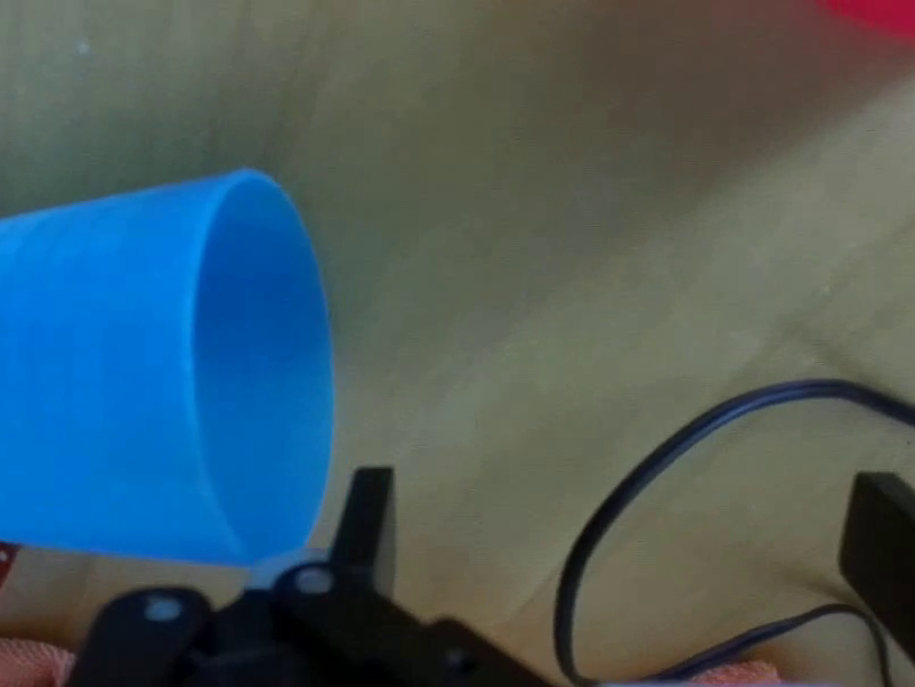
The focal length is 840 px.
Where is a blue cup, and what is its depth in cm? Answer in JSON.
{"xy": [62, 361], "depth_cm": 13.2}
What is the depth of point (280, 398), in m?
0.189
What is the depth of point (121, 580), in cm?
25.3
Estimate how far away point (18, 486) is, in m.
0.143
